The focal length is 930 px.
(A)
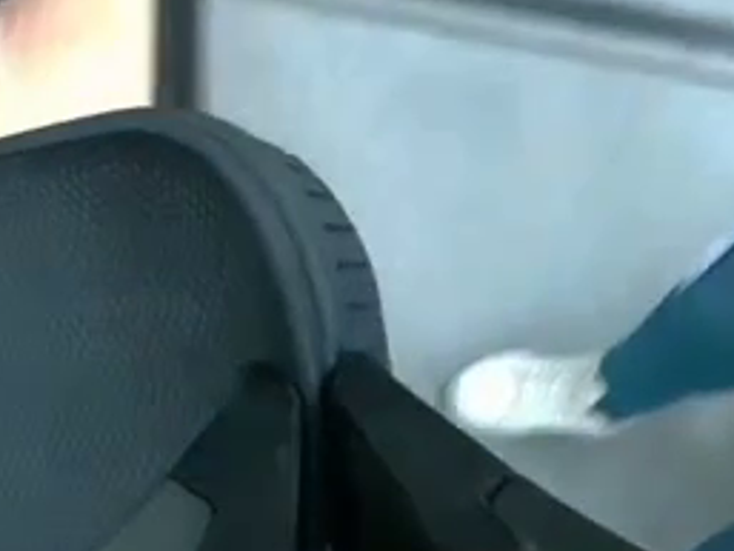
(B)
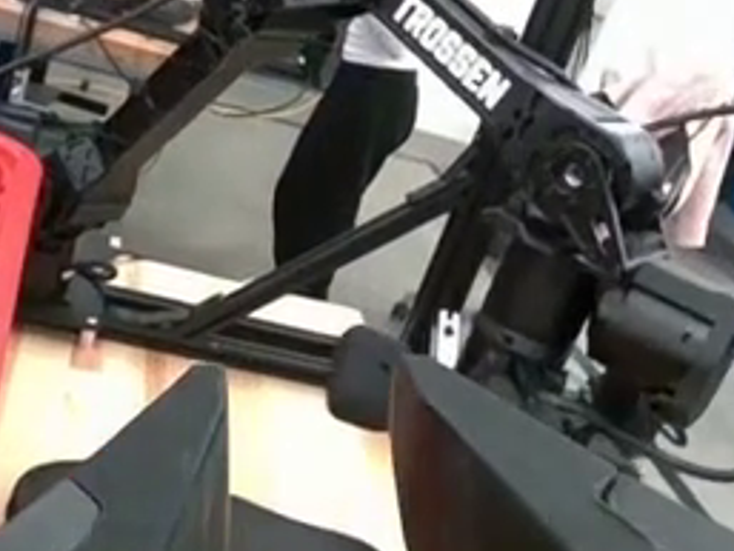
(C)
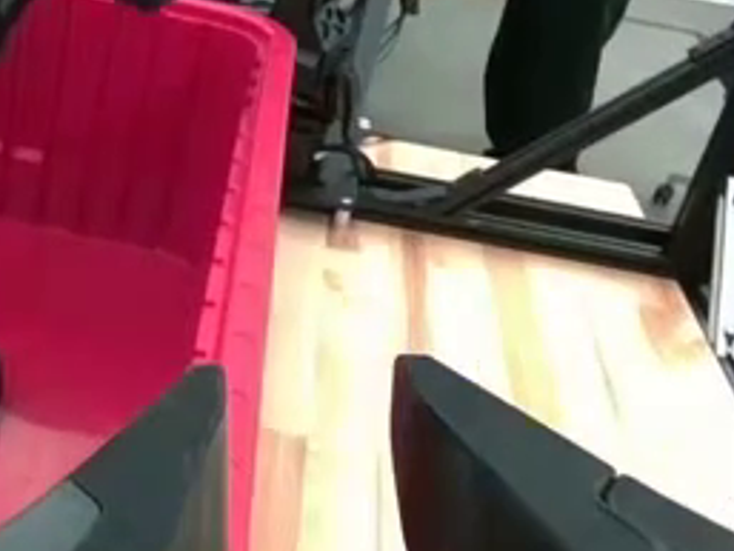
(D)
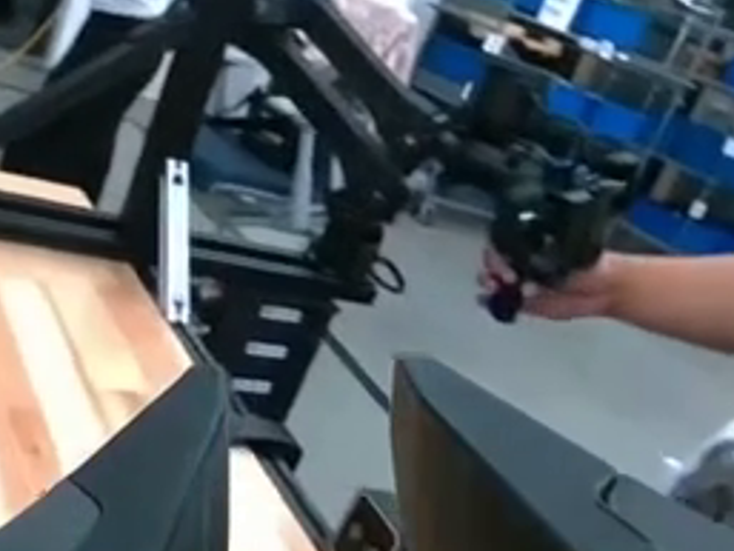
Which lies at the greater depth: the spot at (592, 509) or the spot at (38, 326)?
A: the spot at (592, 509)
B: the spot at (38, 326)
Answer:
B
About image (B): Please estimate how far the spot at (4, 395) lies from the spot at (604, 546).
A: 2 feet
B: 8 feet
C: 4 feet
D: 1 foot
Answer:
A
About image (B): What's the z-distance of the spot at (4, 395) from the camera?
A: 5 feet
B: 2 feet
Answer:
B
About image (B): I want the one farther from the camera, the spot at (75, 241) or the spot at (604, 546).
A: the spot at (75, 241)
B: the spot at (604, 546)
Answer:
A
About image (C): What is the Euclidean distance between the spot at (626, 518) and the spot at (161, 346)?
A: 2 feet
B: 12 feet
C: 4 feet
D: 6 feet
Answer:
A
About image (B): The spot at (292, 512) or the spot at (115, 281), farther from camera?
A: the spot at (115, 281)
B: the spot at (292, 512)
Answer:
A
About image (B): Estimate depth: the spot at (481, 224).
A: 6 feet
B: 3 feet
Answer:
B
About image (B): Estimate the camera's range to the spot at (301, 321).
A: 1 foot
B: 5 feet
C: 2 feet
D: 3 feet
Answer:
D
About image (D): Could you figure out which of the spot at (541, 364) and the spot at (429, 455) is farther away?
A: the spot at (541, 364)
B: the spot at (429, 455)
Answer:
A
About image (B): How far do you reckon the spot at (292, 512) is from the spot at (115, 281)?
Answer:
1 foot.
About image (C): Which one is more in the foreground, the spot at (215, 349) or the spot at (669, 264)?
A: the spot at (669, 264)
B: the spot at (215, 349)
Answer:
B
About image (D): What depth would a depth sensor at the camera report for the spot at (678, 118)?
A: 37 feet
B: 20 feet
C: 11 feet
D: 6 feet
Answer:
B
